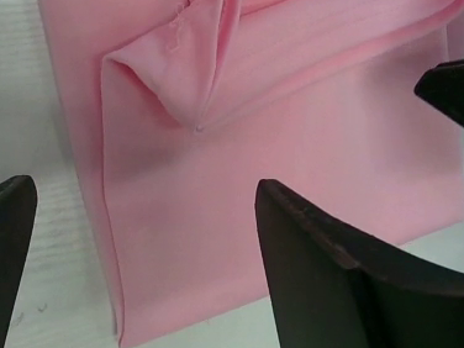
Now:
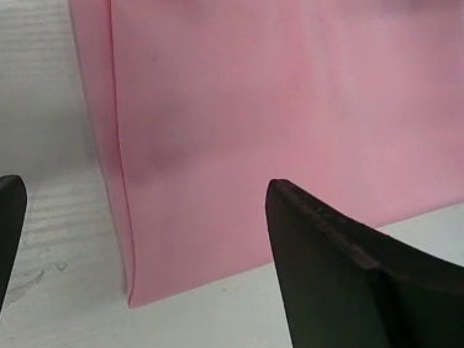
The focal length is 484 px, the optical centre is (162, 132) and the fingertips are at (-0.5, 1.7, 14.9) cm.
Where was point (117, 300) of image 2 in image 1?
[106, 341]
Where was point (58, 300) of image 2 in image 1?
[41, 342]
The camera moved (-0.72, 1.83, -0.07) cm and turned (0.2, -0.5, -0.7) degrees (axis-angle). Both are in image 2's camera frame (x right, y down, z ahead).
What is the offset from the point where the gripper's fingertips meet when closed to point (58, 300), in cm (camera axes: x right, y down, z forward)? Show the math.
Same point in image 1: (41, 342)
Lens distortion: small
Corrected for the turn = (41, 342) rotated by (-0.2, 0.5, 0.7) degrees = (43, 342)
Parallax in y = 342 - 300 = 42 px
Pixels from centre = 342 - 132 = 210 px
Depth = (focal length · move down - pixels from centre · move ahead) / parallax = (484 · 1.83 - 210 · (-0.07)) / 42 = (885.72 - (-14.7)) / 42 = 900.42 / 42 = 21.4 cm
Right of the camera = (x - centre x) · depth / focal length = (58 - 162) · 21.4 / 484 = -4.6 cm
Down from the camera = (y - centre y) · depth / focal length = (300 - 132) · 21.4 / 484 = 7.4 cm
Offset = (right, down, depth) - fingertips = (-4.6, 7.4, 21.4) - (-0.5, 1.7, 14.9) = (-4.1, 5.7, 6.5) cm
Between the fingers? no
